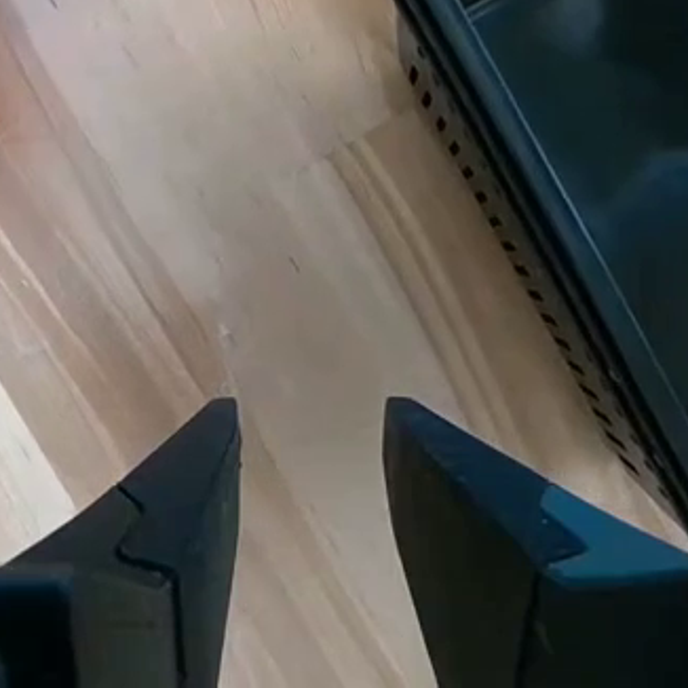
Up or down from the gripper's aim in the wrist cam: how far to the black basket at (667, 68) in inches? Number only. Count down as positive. -2.1
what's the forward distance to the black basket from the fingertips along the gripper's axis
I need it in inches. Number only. 4.0
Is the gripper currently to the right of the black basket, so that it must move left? No
